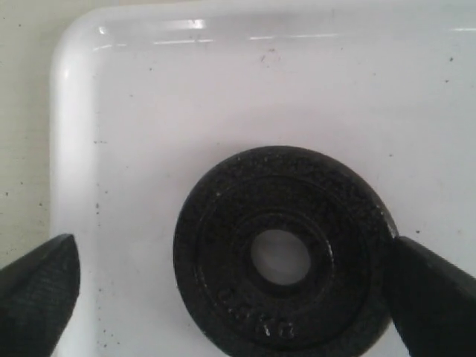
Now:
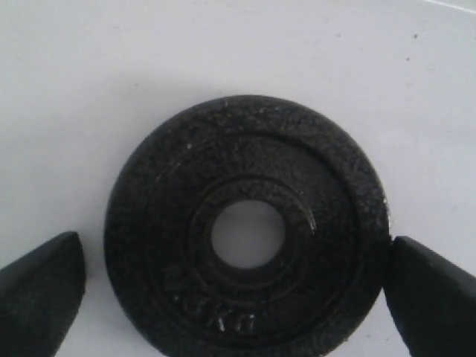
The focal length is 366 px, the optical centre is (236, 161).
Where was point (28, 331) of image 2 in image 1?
on the gripper
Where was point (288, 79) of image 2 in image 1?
[335, 133]
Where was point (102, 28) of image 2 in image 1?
[198, 122]
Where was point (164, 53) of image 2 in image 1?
[240, 131]
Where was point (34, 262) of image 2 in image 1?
on the gripper
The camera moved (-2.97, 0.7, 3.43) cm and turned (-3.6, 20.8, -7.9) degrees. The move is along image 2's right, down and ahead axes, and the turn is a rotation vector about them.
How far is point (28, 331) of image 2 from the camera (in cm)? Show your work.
Same point in image 1: it moves with the camera, so can't triangulate
Depth by eye ≈ 9.2 cm
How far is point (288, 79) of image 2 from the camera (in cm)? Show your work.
Same point in image 1: (335, 133)
Lens distortion: small
Without the rotation = (335, 133) rotated by (3.6, -20.8, 7.9) degrees = (205, 115)
Parallax in x = 205 - 288 = -83 px
Pixels from centre = 205 - 236 = -31 px
Depth = (focal length · move right - pixels from centre · move ahead) / parallax = (366 · (-2.97) - (-31) · 3.43) / (-83) = (-1087.02 - (-106.33)) / (-83) = -980.69 / (-83) = 11.8 cm
